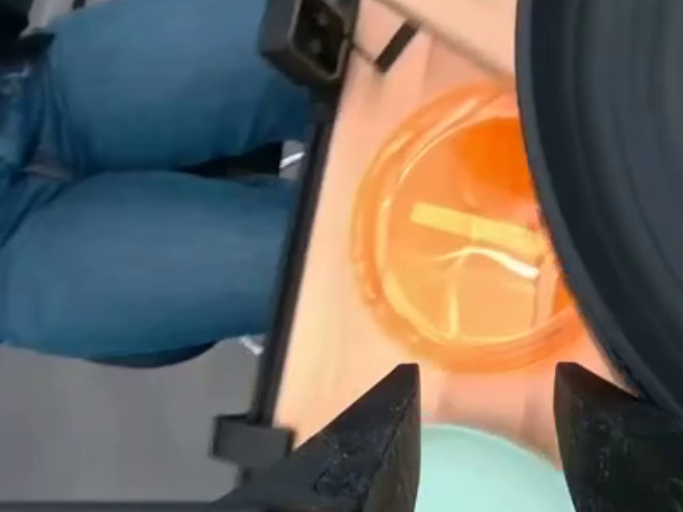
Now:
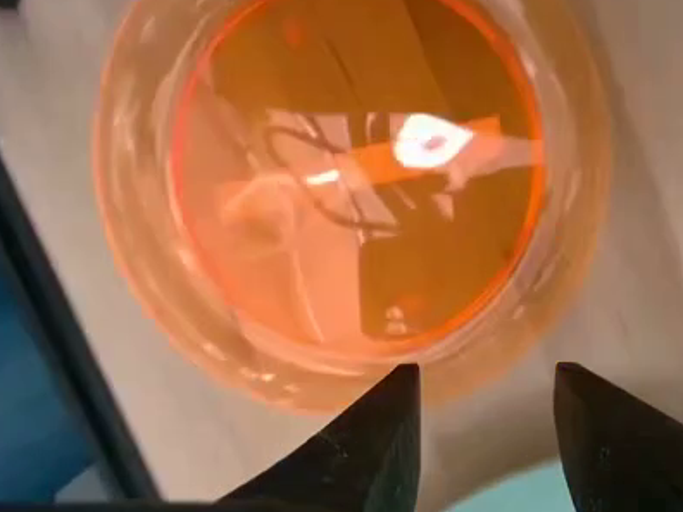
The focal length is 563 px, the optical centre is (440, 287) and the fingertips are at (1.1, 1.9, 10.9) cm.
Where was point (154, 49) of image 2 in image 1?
[424, 127]
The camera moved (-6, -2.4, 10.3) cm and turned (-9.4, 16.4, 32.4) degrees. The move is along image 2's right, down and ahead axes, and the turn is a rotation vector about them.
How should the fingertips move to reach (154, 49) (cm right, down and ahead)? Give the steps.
In image 1: (424, 127)
Lens distortion: too large to triangulate
Depth by eye ≈ 17.3 cm
Right of the camera = (x - centre x) × depth / focal length = (154 - 440) × 17.3 / 563 = -8.8 cm
Down from the camera = (y - centre y) × depth / focal length = (49 - 287) × 17.3 / 563 = -7.3 cm
From the fingertips = (right, down, depth) - fingertips = (-8.8, -7.3, 17.3) - (1.1, 1.9, 10.9) = (-9.9, -9.2, 6.4) cm
Is that point where the fingertips would close? no
